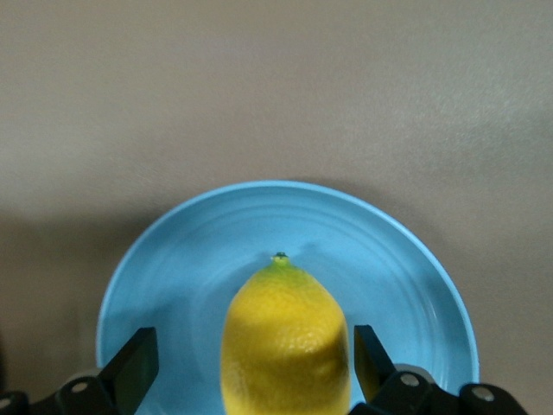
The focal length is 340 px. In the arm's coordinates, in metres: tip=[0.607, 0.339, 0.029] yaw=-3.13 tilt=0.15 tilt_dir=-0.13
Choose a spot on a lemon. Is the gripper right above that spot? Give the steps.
Lemon: pixel (285, 333)
Spot straight below the gripper: (256, 330)
Gap right in the picture ≈ 0.018 m
Gap up in the picture ≈ 0.012 m
Picture right, in the arm's axes = (cos(yaw), sin(yaw)) = (cos(-3.13), sin(-3.13)) = (-1.000, -0.012)
Picture up, in the arm's axes = (-sin(yaw), cos(yaw)) = (0.012, -1.000)
Move = gap right × picture right + gap up × picture up = 0.018 × (-1.000, -0.012) + 0.012 × (0.012, -1.000) = (-0.018, -0.012) m
Goal = tip + move = (0.607, 0.339) + (-0.018, -0.012) = (0.589, 0.327) m
Length of the move = √((-0.018)² + (-0.012)²) = 0.022 m
Lined up (within 0.02 m)? 0.022 ≥ 0.02, so no
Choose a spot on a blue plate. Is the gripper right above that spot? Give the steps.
Blue plate: pixel (175, 281)
Spot straight below the gripper: (256, 330)
Gap right in the picture ≈ -0.051 m
Gap up in the picture ≈ 0.017 m
Picture right, in the arm's axes = (cos(yaw), sin(yaw)) = (cos(-3.13), sin(-3.13)) = (-1.000, -0.012)
Picture up, in the arm's axes = (-sin(yaw), cos(yaw)) = (0.012, -1.000)
Move = gap right × picture right + gap up × picture up = -0.051 × (-1.000, -0.012) + 0.017 × (0.012, -1.000) = (0.051, -0.016) m
Goal = tip + move = (0.607, 0.339) + (0.051, -0.016) = (0.658, 0.323) m
Length of the move = √(0.051² + (-0.016)²) = 0.053 m
Lined up (within 0.02 m)? 0.053 ≥ 0.02, so no
